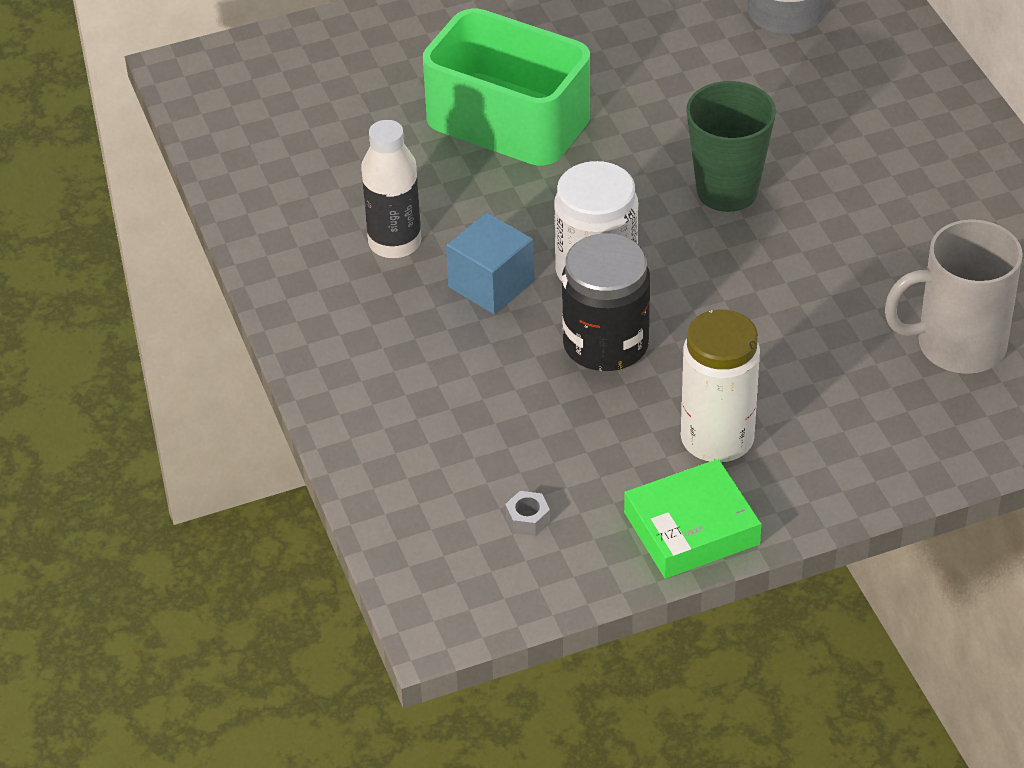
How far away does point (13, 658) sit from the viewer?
10.672 feet

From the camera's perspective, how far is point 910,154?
2.457 m

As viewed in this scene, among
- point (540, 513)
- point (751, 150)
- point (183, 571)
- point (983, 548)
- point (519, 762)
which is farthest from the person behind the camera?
point (183, 571)

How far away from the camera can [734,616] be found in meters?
3.269

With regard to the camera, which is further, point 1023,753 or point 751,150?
point 1023,753

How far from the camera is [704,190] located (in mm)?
2401

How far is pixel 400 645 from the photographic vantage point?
6.828 feet

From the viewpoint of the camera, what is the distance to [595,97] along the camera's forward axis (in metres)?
2.523

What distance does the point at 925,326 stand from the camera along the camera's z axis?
7.420 feet

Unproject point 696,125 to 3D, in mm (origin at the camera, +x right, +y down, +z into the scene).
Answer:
(165, -231, 2344)

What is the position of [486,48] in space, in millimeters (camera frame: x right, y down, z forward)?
(-24, -322, 2520)

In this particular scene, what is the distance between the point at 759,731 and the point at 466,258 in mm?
1053

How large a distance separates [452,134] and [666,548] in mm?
560

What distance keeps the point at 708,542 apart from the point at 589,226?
1.066 ft

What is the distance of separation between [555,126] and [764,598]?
103.3cm

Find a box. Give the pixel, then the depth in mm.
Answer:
[692, 518], 2127 mm

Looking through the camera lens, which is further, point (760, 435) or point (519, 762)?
point (519, 762)

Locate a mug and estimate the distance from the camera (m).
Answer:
[964,296], 2.199 m

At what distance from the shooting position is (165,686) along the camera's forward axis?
321.8 cm
